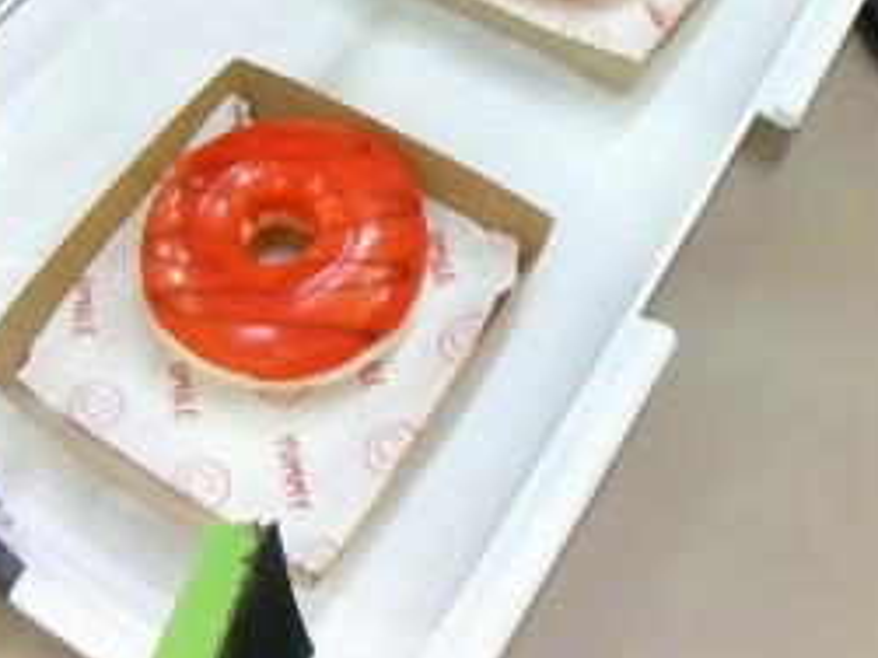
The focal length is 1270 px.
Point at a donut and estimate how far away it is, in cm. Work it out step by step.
Position in the image: (281, 239)
Endpoints: (141, 253), (425, 253)
Span in the image = 425 − 141 = 284 px
Actual span ≈ 9.0 cm
Distance from the camera = focal length × actual span ÷ span in the image = 1270 × 9.0 ÷ 284 = 40.2 cm
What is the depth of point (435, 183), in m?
0.427
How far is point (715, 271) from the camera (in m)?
0.443
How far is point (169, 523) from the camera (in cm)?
36.4
